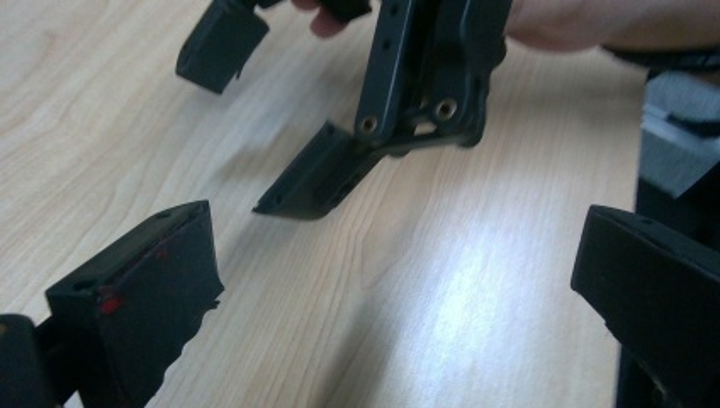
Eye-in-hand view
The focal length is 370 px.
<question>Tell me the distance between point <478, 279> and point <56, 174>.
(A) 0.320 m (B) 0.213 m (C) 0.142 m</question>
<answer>(B) 0.213 m</answer>
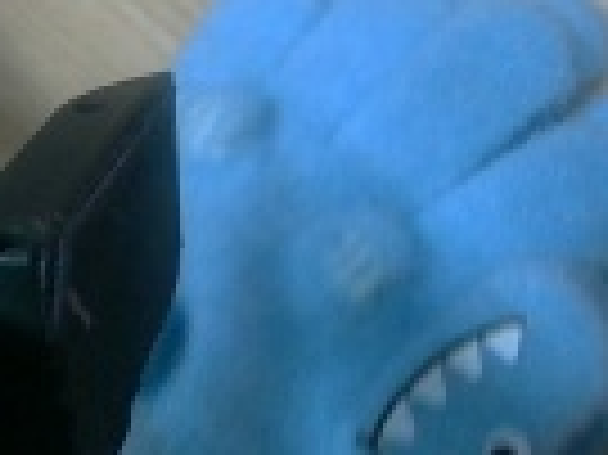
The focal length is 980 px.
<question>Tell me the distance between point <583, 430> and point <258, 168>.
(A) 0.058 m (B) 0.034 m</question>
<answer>(A) 0.058 m</answer>
